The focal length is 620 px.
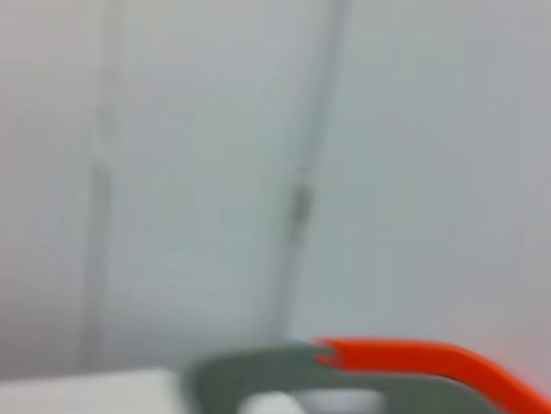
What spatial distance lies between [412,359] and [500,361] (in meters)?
0.086

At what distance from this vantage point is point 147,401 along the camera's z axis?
65.0 centimetres

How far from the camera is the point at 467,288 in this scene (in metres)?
0.534

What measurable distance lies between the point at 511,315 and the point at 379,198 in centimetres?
19.7

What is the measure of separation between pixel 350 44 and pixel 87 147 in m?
0.305

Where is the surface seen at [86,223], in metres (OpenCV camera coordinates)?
(-0.206, 0.019, 0.677)

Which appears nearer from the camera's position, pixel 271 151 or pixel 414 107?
pixel 414 107

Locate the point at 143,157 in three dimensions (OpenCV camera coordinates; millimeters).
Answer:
(-142, -54, 670)

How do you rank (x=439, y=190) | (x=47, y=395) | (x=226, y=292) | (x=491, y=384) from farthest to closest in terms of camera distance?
(x=226, y=292) → (x=47, y=395) → (x=439, y=190) → (x=491, y=384)

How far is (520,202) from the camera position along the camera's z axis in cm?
48.6

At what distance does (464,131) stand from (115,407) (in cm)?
43.3

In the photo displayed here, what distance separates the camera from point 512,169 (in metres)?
0.495

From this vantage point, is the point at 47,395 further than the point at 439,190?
Yes

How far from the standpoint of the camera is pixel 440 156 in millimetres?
567

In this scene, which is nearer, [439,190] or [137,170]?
[439,190]

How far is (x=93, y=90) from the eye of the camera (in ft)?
2.075

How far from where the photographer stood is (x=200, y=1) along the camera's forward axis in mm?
633

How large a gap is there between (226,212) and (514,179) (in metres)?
0.334

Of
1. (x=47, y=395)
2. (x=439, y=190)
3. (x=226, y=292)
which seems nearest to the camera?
(x=439, y=190)

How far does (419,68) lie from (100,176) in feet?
1.131

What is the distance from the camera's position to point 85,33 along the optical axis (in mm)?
611

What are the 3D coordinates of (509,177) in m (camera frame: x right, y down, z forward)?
(0.185, -0.023, 0.497)

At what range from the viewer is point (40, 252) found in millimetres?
673
